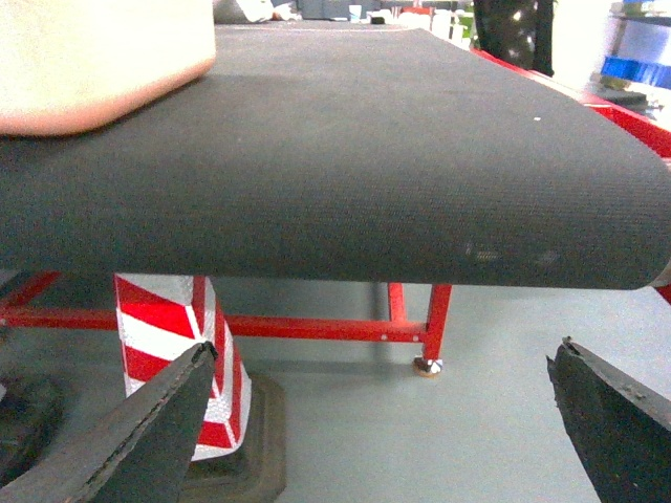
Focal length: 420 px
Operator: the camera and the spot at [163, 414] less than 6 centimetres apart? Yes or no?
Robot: No
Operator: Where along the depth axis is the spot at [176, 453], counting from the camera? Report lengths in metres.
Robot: Around 0.086 metres
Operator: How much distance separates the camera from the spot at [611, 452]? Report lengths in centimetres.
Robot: Around 8.1 centimetres
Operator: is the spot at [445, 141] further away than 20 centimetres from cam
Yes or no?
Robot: Yes
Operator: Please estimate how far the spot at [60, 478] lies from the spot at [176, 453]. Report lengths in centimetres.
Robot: Around 2.5 centimetres
